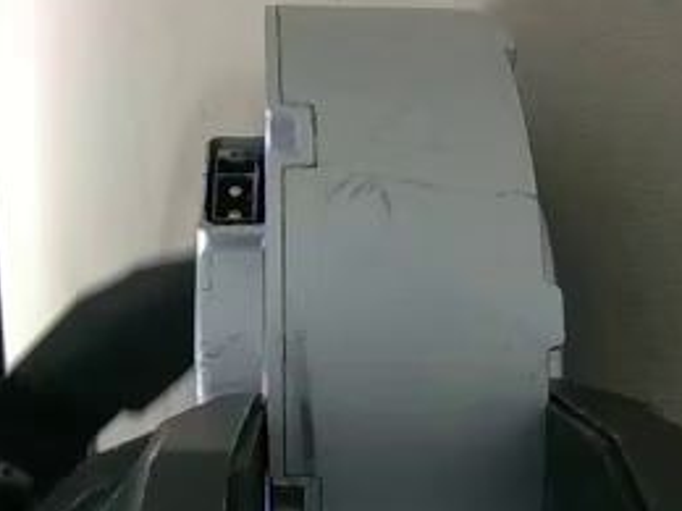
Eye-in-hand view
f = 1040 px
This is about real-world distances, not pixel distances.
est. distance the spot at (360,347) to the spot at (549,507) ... 22 mm
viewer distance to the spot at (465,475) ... 94 mm
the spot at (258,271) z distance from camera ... 105 mm
